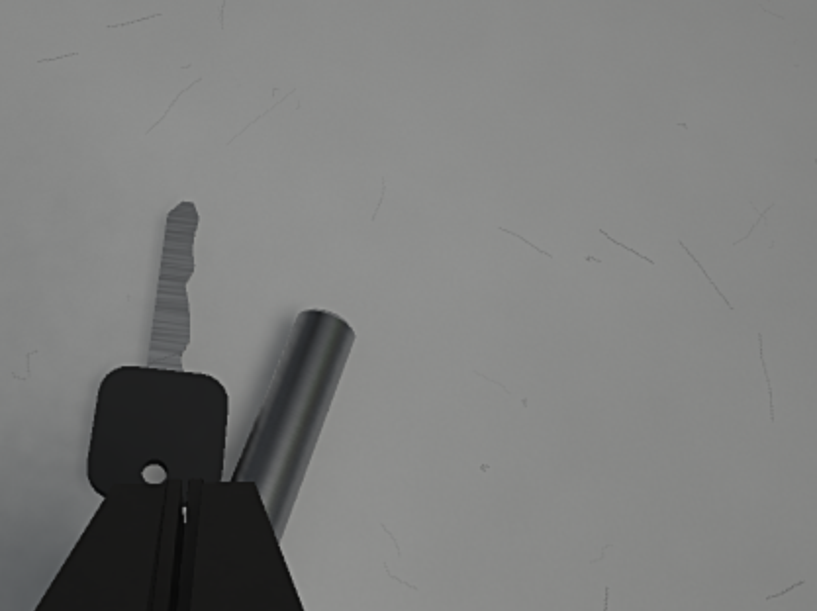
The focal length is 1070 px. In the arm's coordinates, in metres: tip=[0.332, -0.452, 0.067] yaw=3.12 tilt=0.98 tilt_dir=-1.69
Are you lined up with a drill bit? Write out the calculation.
Drill bit: at (294, 412)
Going straight down, the gripper lands at: (166, 595)
Error right in the image ≈ 0.018 m
Error up in the image ≈ 0.026 m
Image right, in the arm's axes = (cos(yaw), sin(yaw)) = (cos(3.12), sin(3.12)) = (-1.000, 0.022)
Image up, in the arm's axes = (-sin(yaw), cos(yaw)) = (-0.022, -1.000)
Move = error right × image right + error up × image up = 0.018 × (-1.000, 0.022) + 0.026 × (-0.022, -1.000) = (-0.019, -0.026) m
New position = tip + move = (0.332, -0.452) + (-0.019, -0.026) = (0.313, -0.478) m
Distance to move = √((-0.019)² + (-0.026)²) = 0.032 m
Lined up (within 0.02 m)? 0.032 ≥ 0.02, so no
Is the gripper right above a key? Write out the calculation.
Key: at (161, 392)
Going straight down, the gripper lands at: (166, 595)
Error right in the image ≈ -0.003 m
Error up in the image ≈ 0.032 m
Image right, in the arm's axes = (cos(yaw), sin(yaw)) = (cos(3.12), sin(3.12)) = (-1.000, 0.022)
Image up, in the arm's axes = (-sin(yaw), cos(yaw)) = (-0.022, -1.000)
Move = error right × image right + error up × image up = -0.003 × (-1.000, 0.022) + 0.032 × (-0.022, -1.000) = (0.002, -0.032) m
New position = tip + move = (0.332, -0.452) + (0.002, -0.032) = (0.334, -0.484) m
Distance to move = √(0.002² + (-0.032)²) = 0.032 m
Lined up (within 0.02 m)? 0.032 ≥ 0.02, so no
